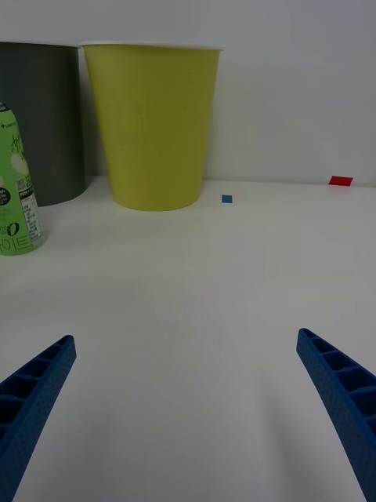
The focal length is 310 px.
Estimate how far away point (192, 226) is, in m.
0.457
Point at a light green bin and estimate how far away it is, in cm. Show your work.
Pixel: (153, 121)
Endpoints: (145, 210), (151, 45)
Apparent size = √((151 − 145)² + (210 − 45)²) = 165 px
Physical size ≈ 22.6 cm
Depth = focal length × physical size ÷ apparent size = 310 × 22.6 ÷ 165 = 42.5 cm
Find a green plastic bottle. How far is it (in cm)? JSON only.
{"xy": [16, 192], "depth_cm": 34.4}
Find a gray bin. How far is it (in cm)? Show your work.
Pixel: (41, 118)
Endpoints: (34, 44), (60, 203)
Apparent size = √((60 − 34)² + (203 − 44)²) = 161 px
Physical size ≈ 22.6 cm
Depth = focal length × physical size ÷ apparent size = 310 × 22.6 ÷ 161 = 43.5 cm
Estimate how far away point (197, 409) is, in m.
0.215
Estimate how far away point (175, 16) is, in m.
0.506
